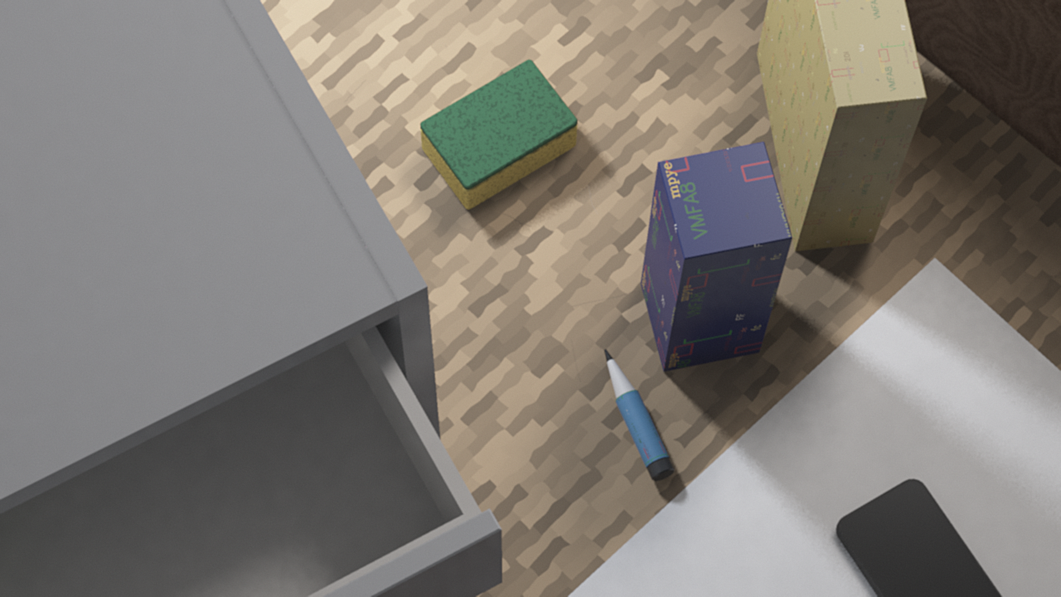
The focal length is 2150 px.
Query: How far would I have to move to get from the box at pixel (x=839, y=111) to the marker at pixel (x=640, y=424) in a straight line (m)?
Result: Approximately 0.27 m.
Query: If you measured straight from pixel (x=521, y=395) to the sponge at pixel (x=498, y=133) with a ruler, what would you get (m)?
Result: Approximately 0.19 m.
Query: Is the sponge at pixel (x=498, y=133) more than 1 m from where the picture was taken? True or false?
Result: True.
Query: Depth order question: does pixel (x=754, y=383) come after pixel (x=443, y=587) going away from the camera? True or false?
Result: True.
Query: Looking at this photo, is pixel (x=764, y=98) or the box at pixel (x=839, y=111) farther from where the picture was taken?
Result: Pixel (x=764, y=98).
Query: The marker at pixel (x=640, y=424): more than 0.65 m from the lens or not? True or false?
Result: True.
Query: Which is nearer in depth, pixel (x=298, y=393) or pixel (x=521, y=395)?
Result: Pixel (x=298, y=393).
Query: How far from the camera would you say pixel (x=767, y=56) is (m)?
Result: Approximately 1.58 m.
